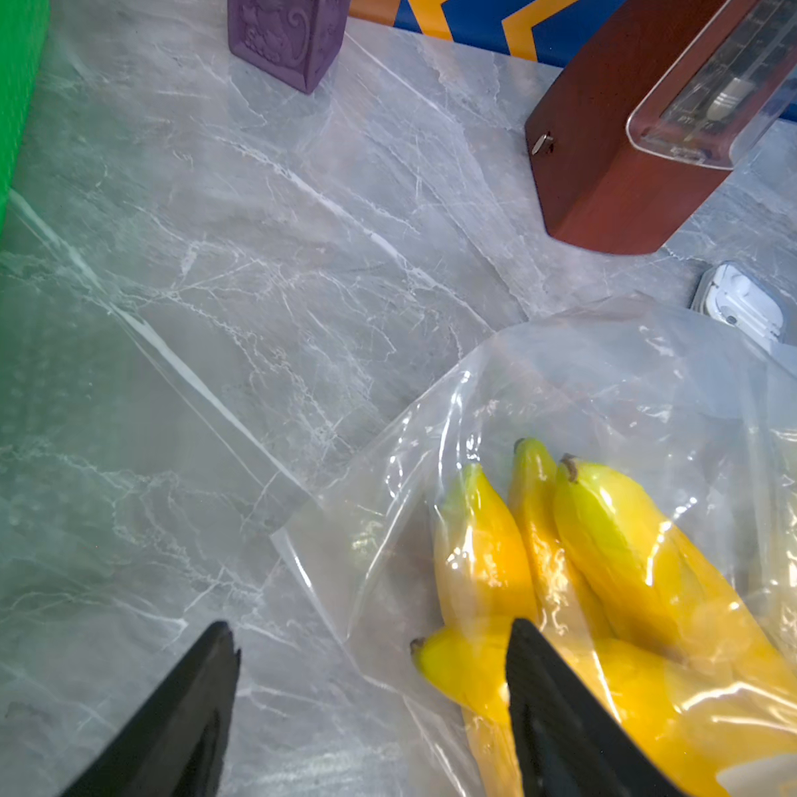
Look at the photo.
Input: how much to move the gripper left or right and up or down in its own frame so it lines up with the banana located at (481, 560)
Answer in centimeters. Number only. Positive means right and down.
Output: (3.9, 3.5)
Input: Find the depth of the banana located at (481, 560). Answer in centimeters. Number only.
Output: 16.0
